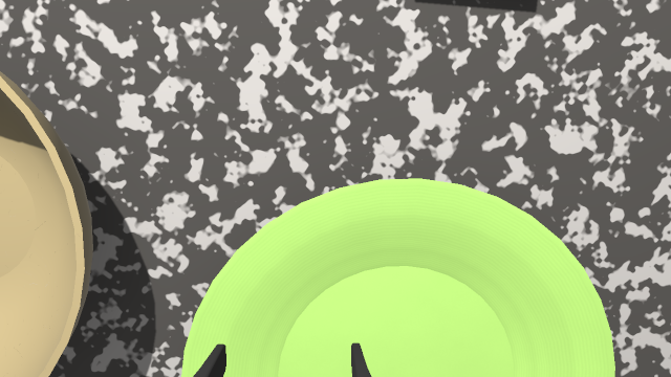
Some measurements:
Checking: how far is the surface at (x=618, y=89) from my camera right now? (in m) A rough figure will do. 0.22 meters.
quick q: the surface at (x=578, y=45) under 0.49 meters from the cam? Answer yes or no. Yes.
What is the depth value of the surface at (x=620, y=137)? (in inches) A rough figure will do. 9 inches.
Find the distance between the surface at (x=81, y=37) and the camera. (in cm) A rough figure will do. 21 centimeters.
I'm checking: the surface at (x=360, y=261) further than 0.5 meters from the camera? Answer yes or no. No.
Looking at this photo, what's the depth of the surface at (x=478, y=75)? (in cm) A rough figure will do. 22 centimeters.
